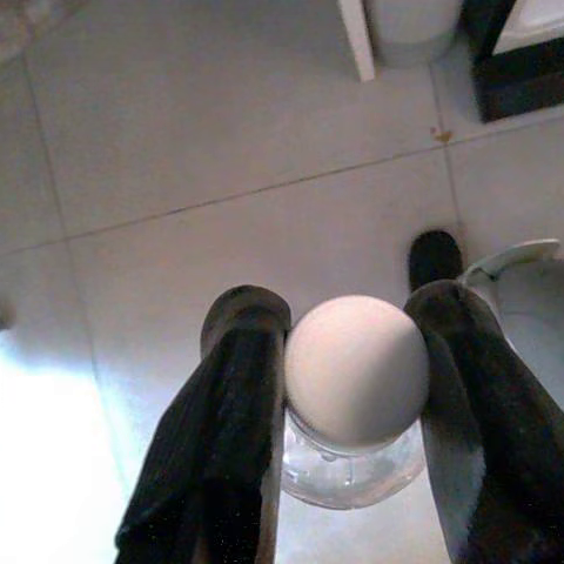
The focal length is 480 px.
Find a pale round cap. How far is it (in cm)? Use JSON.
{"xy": [357, 376], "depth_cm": 7.9}
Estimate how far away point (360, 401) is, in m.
0.08
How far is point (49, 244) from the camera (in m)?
0.75
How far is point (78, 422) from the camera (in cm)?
76.7
